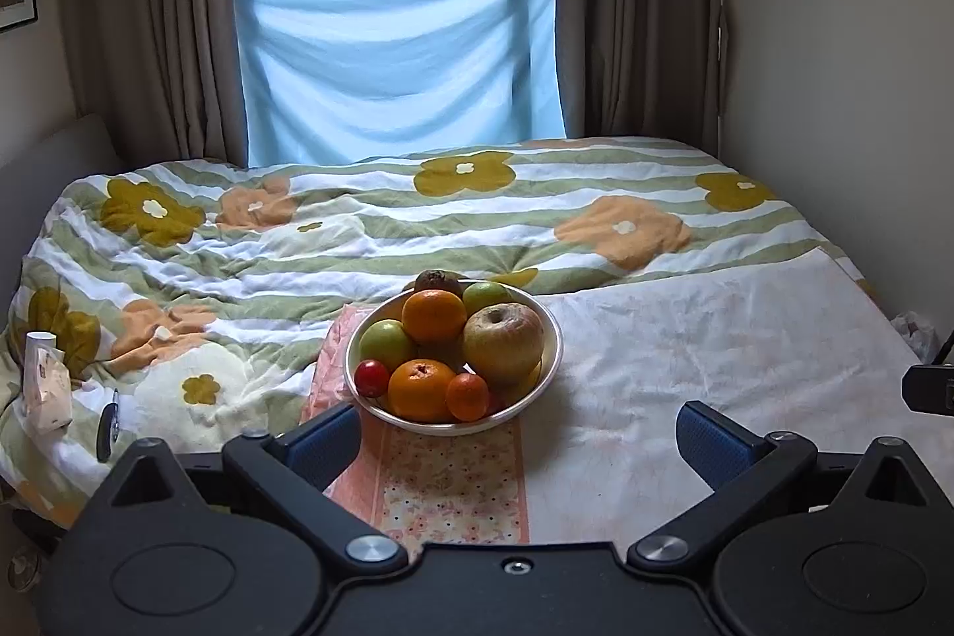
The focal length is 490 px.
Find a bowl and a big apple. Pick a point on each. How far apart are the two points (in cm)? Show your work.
Bowl: at (454, 359), depth ~ 43.5 cm
Big apple: at (503, 342), depth ~ 40.9 cm
Difference in the image plane ~ 4.8 cm
Depth difference = 43.5 - 40.9 = 2.6 cm
Straight-line distance = sqrt(difference in the image plane**2 + depth difference**2) = sqrt(4.8**2 + 2.6**2) = 5.5 cm
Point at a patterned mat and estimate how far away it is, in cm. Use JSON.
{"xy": [456, 487], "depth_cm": 36.5}
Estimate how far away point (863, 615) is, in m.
0.039
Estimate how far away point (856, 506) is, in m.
0.062
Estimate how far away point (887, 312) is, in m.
0.953
